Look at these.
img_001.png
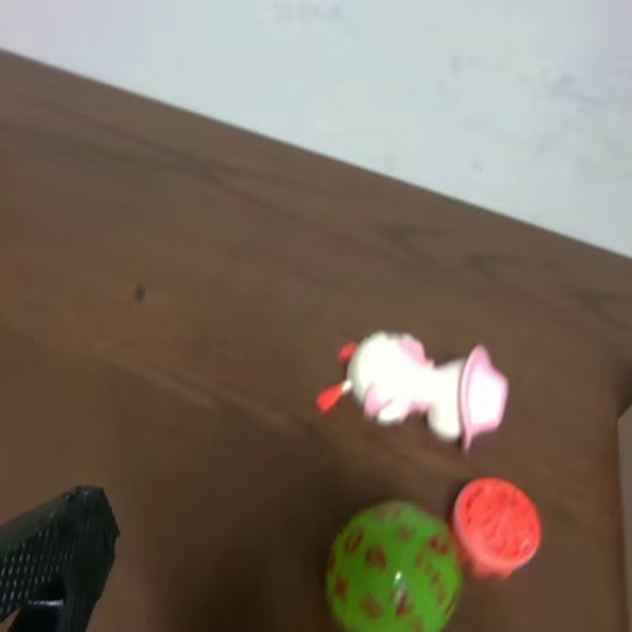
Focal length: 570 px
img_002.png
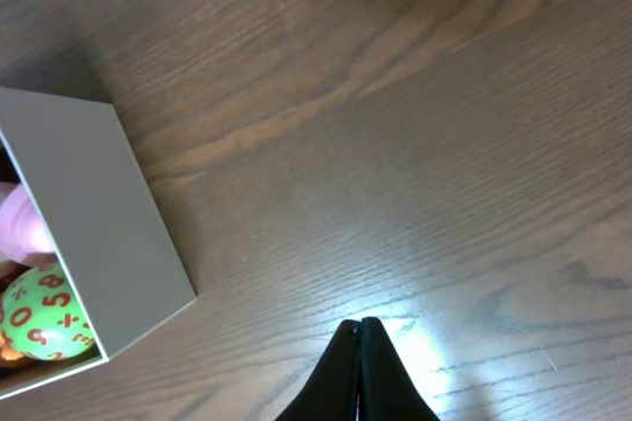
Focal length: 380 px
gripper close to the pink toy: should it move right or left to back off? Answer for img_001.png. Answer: Left.
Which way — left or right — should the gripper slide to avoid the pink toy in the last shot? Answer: Right.
